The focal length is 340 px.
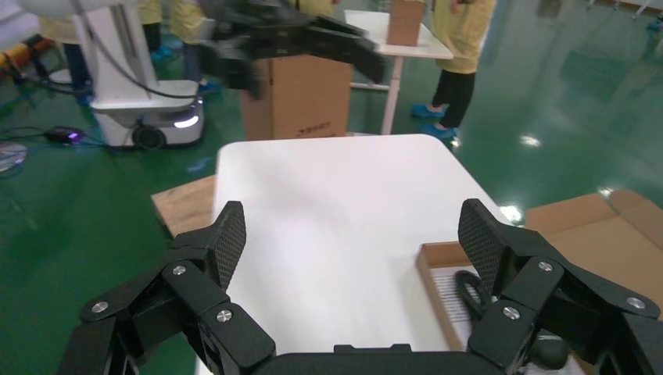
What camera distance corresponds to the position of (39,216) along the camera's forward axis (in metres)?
1.69

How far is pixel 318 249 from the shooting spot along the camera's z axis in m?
0.61

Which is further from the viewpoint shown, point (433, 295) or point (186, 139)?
point (186, 139)

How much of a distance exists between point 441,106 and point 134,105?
2095mm

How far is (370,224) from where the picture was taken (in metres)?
0.66

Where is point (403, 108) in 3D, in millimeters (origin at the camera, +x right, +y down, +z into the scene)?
(571, -671, 2771)

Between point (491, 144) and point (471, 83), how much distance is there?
489 mm

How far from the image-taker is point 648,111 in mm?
2888

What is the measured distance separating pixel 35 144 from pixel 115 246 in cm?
127.1

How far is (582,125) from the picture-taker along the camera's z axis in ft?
8.83

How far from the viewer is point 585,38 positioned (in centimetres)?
437.5

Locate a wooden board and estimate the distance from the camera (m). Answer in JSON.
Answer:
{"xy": [184, 203], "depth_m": 1.609}

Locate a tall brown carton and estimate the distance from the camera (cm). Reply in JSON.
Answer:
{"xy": [302, 97], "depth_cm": 140.8}

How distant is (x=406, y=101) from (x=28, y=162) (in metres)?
2.66

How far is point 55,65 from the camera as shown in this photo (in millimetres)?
3232

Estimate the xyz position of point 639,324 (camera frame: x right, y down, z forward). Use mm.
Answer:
(72, 31, 80)

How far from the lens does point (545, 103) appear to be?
297.6cm

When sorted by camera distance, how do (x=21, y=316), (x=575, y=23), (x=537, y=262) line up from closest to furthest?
(x=537, y=262) < (x=21, y=316) < (x=575, y=23)

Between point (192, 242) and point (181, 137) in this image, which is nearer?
point (192, 242)
